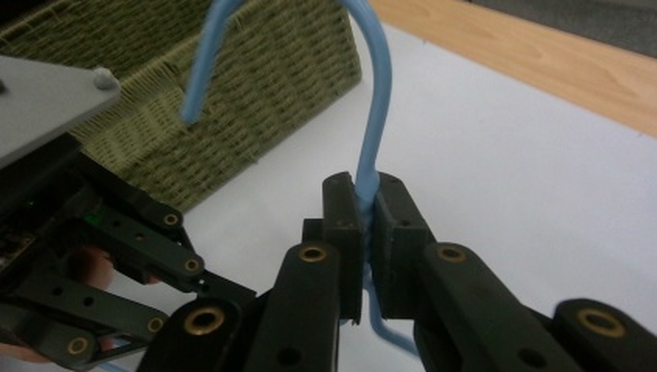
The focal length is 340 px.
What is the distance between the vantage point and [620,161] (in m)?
0.229

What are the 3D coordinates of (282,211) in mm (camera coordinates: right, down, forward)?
(-37, 21, 277)

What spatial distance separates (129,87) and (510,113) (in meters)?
0.286

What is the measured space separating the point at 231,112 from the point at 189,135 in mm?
38

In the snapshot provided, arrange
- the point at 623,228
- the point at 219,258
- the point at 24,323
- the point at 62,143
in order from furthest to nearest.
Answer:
the point at 219,258 → the point at 623,228 → the point at 62,143 → the point at 24,323

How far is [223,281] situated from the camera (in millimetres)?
150

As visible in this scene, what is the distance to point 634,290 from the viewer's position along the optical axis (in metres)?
0.188

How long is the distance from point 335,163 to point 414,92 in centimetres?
10.2

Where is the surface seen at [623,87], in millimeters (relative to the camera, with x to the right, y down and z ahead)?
(250, -83, 282)

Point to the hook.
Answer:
(380, 93)

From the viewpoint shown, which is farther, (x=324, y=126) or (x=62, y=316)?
(x=324, y=126)

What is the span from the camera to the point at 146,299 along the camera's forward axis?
10.36 inches

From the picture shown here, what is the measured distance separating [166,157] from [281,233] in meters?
0.109

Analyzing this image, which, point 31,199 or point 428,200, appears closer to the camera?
point 31,199

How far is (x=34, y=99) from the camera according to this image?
0.401 ft

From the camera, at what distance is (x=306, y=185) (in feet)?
0.938

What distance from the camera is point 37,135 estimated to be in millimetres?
118

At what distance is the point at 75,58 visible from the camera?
40.1cm
